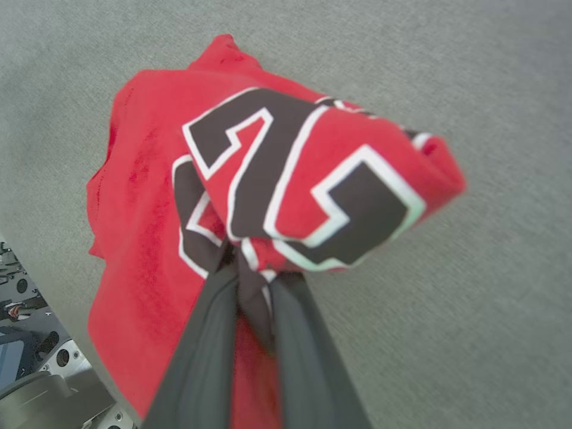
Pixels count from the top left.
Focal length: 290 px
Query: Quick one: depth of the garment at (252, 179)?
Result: The depth of the garment at (252, 179) is 8.2 cm.
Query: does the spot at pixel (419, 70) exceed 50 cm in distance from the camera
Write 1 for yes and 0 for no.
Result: 0
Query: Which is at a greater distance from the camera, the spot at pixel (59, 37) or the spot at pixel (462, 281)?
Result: As for the spot at pixel (59, 37) and the spot at pixel (462, 281), the farther away is the spot at pixel (59, 37).
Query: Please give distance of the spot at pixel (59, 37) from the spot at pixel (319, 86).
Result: Measured in 3D, the distance from the spot at pixel (59, 37) to the spot at pixel (319, 86) is 27.1 cm.
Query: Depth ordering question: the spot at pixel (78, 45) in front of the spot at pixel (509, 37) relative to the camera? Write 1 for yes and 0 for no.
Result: 0
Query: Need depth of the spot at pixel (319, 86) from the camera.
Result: Seen from the camera, the spot at pixel (319, 86) lies at a depth of 21.6 cm.
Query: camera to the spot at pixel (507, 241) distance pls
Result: From the viewpoint of this photo, the spot at pixel (507, 241) is 18.4 cm away.
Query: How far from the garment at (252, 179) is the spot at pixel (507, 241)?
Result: Going straight from the spot at pixel (507, 241) to the garment at (252, 179) covers 17.4 cm.
